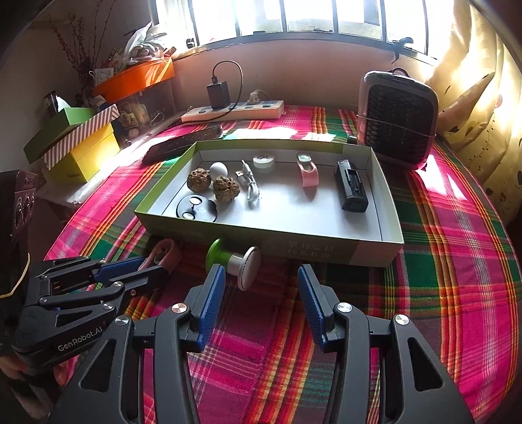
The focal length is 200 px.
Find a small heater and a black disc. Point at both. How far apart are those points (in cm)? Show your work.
Small heater: at (398, 121), depth ≈ 19.0 cm
Black disc: at (196, 209), depth ≈ 19.1 cm
Gap across the image ≈ 26.6 cm
Depth gap = 19.1 - 19.0 = 0.1 cm
Straight-line distance = √(gap across the image² + depth gap²) = √(26.6² + 0.1²) = 26.6 cm
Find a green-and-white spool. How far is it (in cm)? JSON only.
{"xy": [233, 261], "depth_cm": 13.8}
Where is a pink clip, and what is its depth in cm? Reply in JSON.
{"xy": [165, 251], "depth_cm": 17.6}
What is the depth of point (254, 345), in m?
0.12
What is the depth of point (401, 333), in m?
0.05
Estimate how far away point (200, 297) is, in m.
0.09
